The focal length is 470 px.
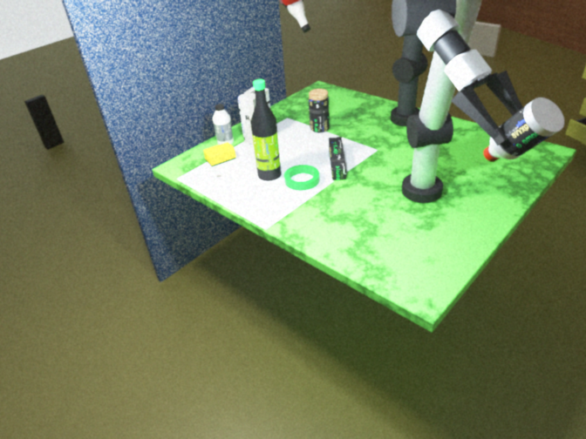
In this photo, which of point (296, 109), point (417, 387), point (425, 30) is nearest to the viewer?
point (425, 30)

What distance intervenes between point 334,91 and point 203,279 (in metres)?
0.975

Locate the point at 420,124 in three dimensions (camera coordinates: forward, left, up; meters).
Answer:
(1.178, -0.316, 0.236)

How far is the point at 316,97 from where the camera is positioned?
1.572 metres

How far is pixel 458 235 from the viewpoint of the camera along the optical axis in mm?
1192

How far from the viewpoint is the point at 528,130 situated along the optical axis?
78.4 cm

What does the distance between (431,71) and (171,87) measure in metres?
1.010

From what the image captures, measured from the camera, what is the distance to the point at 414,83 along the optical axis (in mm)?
1575

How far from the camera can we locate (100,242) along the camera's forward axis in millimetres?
2310

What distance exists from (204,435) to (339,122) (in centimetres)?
115.6

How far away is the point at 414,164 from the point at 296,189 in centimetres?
34.2

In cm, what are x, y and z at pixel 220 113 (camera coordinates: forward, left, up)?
(157.5, 24.4, 35.5)

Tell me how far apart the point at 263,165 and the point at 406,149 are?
0.475 m

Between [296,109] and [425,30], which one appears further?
[296,109]

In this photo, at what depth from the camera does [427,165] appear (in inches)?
49.24

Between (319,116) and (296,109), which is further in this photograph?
(296,109)

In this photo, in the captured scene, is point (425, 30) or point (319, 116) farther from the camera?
point (319, 116)

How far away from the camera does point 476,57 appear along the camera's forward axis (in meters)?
0.853

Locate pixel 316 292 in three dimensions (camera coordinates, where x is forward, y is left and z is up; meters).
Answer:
(1.962, -0.095, -0.302)

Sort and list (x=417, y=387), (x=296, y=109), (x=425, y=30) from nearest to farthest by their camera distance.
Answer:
(x=425, y=30) < (x=417, y=387) < (x=296, y=109)

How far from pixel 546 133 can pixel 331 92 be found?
1229mm

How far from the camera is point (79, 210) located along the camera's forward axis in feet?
8.331

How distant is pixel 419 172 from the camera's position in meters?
1.271
